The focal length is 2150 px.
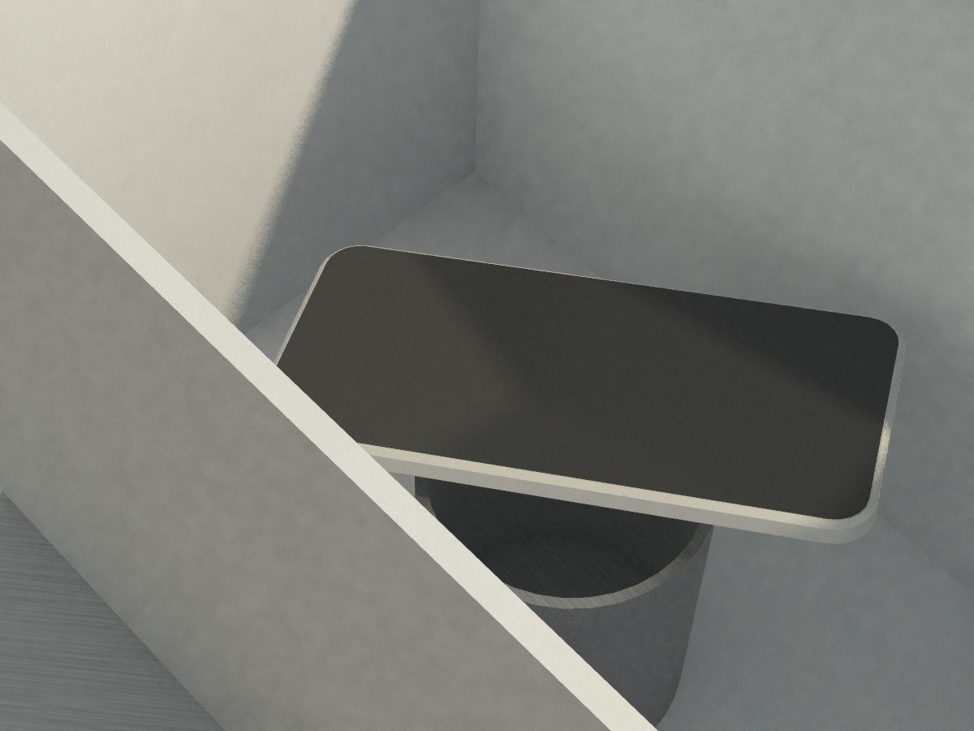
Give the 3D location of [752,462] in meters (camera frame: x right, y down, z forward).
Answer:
(0.065, 0.024, 0.531)

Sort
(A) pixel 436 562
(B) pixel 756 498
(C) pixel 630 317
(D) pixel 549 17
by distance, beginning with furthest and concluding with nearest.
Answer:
(D) pixel 549 17 → (C) pixel 630 317 → (B) pixel 756 498 → (A) pixel 436 562

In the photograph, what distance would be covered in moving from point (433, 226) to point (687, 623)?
197mm

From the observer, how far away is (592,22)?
628 millimetres

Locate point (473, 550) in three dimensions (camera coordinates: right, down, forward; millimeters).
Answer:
(-4, 55, 647)

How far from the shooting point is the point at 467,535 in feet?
2.09

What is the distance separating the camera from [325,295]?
1.915 feet

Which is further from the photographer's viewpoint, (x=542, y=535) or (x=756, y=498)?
(x=542, y=535)

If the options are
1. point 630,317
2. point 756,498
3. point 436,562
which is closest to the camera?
point 436,562

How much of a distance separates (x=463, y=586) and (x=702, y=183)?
258 millimetres

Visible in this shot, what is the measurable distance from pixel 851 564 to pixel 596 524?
0.262ft

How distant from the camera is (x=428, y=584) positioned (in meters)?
0.42

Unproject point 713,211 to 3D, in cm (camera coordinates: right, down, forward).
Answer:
(6.7, -4.6, 63.8)

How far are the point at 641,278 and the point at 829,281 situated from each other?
95 millimetres

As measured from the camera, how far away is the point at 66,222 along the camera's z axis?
0.46 m

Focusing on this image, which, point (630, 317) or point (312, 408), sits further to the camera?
point (630, 317)

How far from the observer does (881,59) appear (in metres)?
0.54

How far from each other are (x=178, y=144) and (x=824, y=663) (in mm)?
241

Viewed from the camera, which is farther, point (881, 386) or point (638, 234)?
point (638, 234)

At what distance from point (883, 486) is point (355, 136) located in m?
0.19

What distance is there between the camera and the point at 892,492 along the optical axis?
2.139 feet

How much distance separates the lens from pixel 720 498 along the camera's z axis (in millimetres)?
523

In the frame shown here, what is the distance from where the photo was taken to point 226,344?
0.43 m
